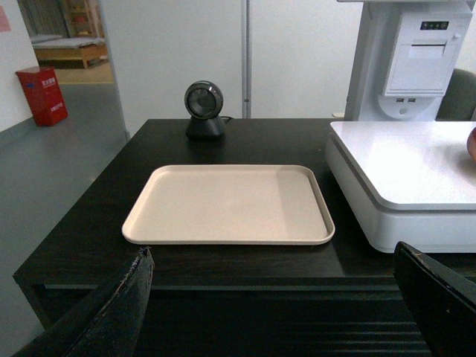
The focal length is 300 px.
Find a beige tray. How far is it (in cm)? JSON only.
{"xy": [189, 204], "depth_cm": 49.7}
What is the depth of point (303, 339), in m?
0.39
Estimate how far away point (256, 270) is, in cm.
37.7
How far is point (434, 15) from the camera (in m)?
0.53
